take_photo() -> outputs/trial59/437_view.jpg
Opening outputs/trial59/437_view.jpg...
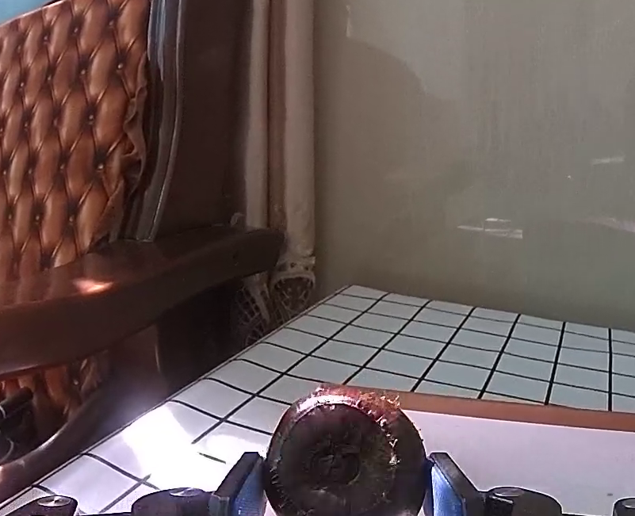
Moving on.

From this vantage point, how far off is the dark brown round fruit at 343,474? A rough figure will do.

5 in

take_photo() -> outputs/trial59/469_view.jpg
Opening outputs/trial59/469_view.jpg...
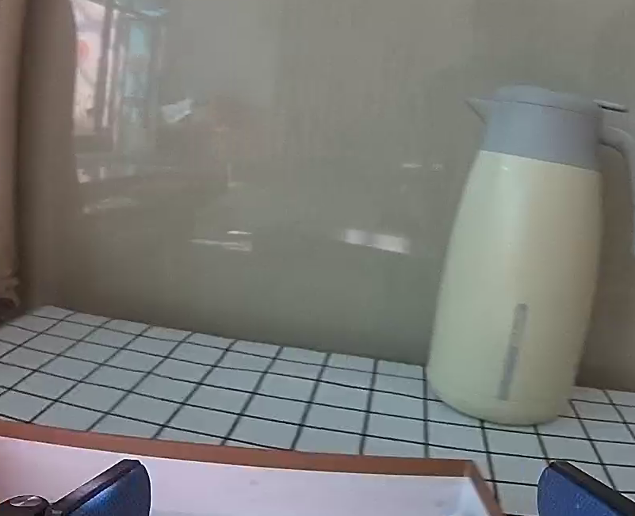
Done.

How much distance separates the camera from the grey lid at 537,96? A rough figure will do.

17 in

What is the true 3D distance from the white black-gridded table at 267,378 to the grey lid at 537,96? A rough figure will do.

13 in

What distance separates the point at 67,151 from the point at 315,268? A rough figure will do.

12 in

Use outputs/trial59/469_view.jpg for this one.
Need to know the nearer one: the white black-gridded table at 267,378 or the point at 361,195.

the white black-gridded table at 267,378

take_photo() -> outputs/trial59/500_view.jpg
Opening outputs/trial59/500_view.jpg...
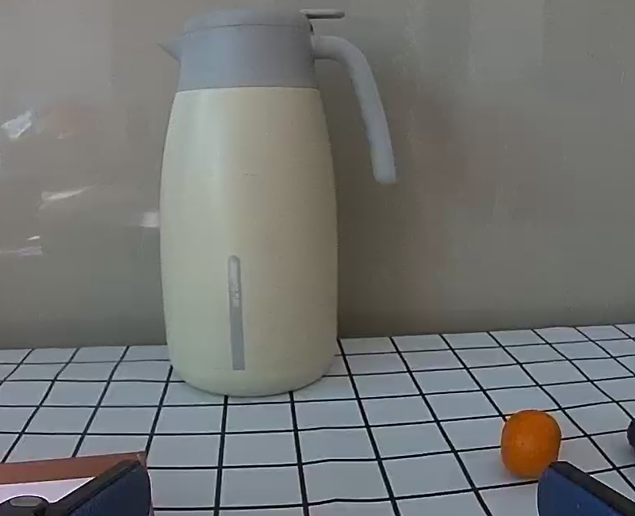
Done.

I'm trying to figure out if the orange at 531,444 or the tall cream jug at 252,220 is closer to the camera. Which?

the orange

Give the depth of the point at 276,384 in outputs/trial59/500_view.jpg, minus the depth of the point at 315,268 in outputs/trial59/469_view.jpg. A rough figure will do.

-8 in

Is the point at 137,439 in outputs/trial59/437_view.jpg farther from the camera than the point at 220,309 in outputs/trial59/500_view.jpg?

no

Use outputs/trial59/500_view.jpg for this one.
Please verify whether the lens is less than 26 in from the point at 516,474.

yes

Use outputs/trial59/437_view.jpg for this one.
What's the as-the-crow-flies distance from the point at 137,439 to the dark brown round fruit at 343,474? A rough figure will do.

10 in

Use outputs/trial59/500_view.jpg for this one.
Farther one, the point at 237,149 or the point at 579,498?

the point at 237,149

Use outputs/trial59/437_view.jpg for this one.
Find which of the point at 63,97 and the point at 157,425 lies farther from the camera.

the point at 63,97

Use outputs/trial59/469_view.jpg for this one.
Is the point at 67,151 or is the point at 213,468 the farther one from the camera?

the point at 67,151

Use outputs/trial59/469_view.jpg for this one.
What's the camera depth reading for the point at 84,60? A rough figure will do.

24 in

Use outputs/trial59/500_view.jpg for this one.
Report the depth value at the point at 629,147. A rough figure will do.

21 in

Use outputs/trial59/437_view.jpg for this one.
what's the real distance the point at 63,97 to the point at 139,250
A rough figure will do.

9 in

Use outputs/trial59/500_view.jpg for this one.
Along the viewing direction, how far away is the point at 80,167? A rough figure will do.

20 in

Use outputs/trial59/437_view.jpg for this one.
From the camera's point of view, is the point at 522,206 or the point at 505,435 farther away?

the point at 522,206

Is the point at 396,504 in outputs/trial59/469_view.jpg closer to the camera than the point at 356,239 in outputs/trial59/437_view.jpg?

yes

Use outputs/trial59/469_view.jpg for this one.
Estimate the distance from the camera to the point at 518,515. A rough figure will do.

13 in

